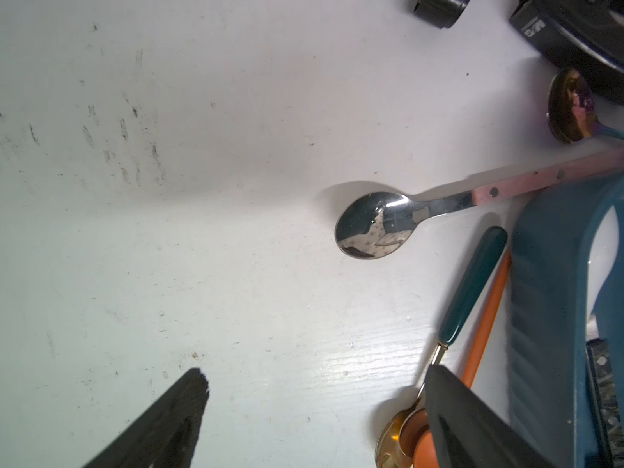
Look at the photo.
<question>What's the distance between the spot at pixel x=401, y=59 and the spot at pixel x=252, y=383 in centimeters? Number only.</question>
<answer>24.0</answer>
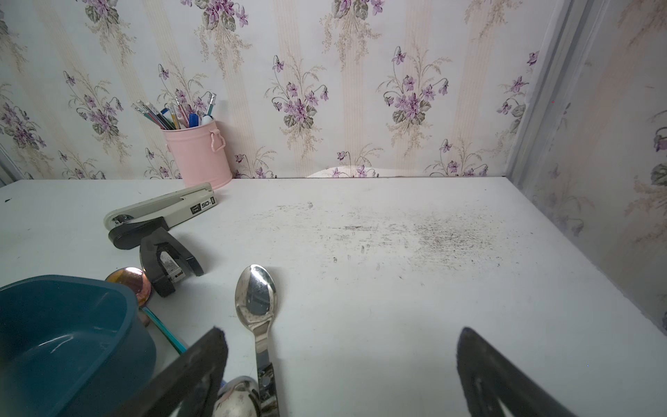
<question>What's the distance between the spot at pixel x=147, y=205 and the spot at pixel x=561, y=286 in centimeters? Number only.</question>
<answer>55.6</answer>
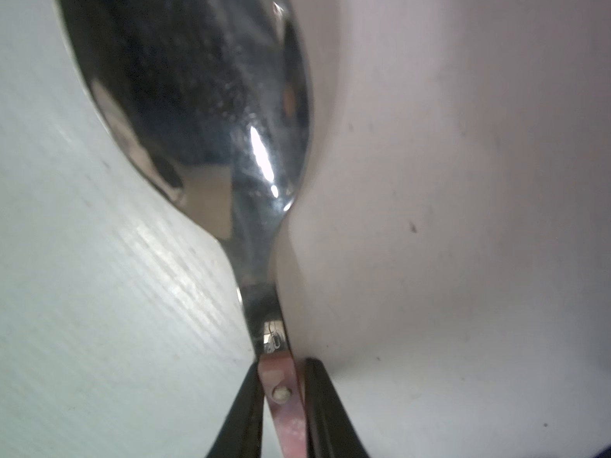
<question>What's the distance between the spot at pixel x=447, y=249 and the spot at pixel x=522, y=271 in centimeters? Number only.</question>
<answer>2.5</answer>
